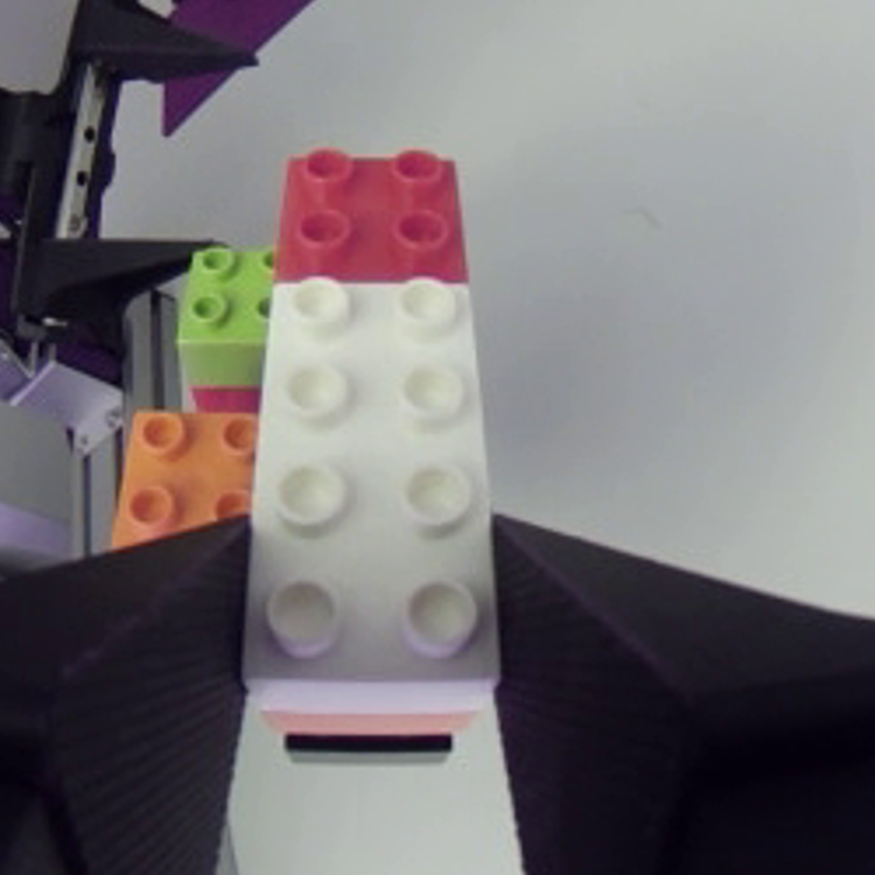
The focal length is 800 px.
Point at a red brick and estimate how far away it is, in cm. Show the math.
Pixel: (372, 215)
Opposite edges: (281, 217), (460, 217)
Size in the image = 460 − 281 = 179 px
Real size ≈ 3.1 cm
Depth = focal length × real size / size in the image = 800 × 3.1 / 179 = 13.9 cm
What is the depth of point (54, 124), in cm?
31.9
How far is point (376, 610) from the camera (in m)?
0.091
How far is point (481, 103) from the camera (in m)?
0.444
